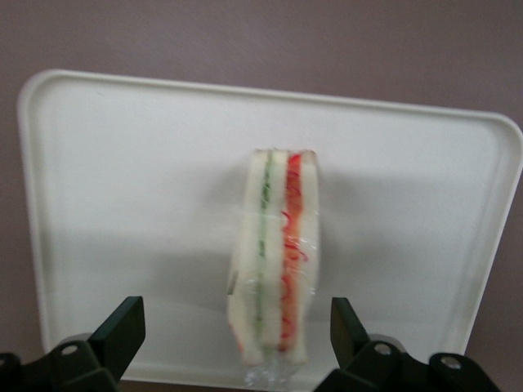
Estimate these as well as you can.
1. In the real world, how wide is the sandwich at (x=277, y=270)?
2.1 in
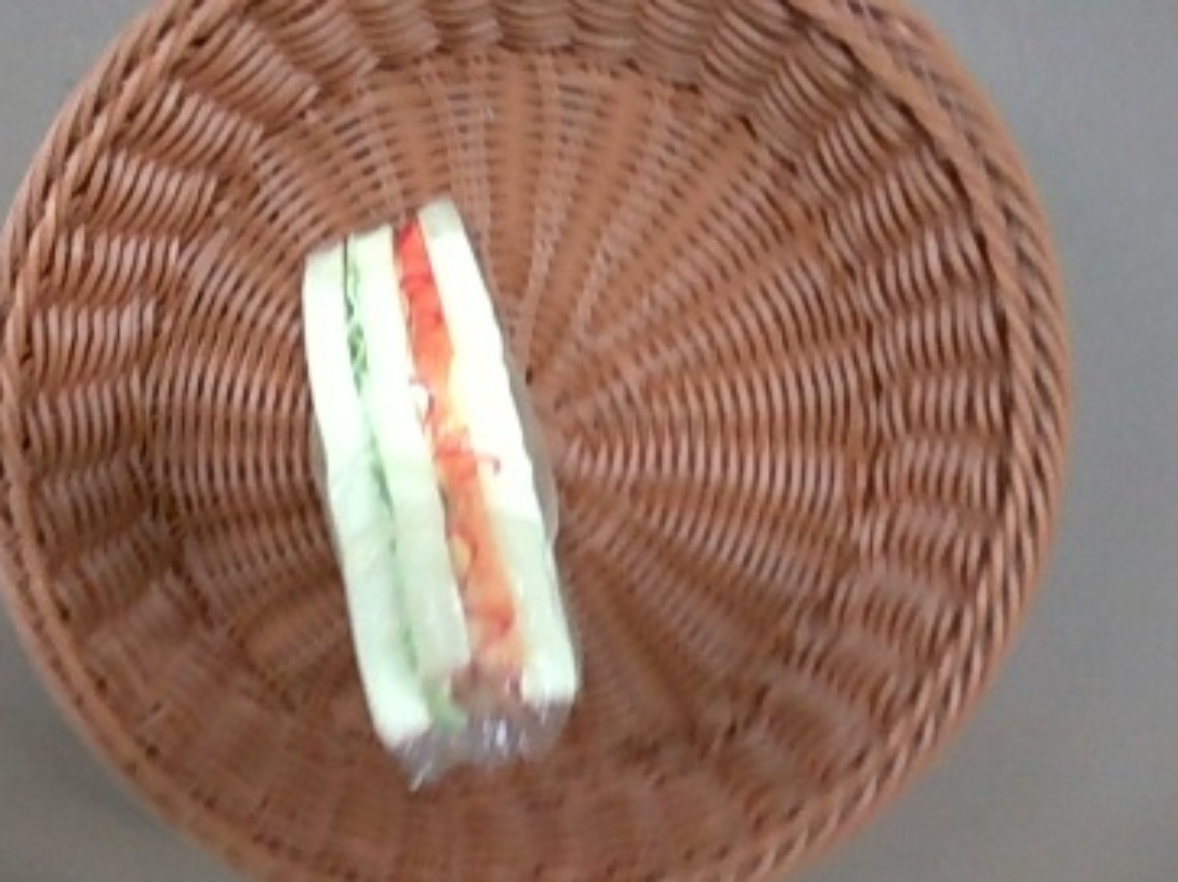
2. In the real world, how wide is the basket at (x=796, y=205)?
11.4 in
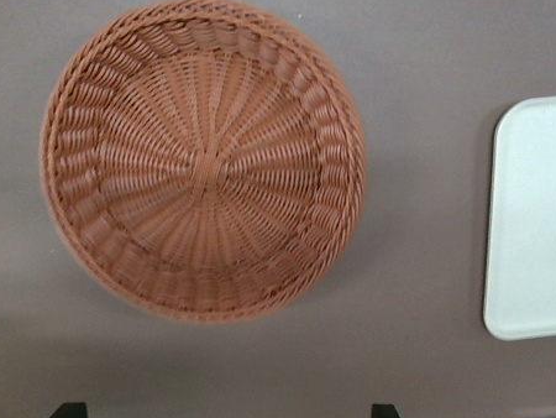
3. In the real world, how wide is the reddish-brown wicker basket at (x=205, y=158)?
11.3 in
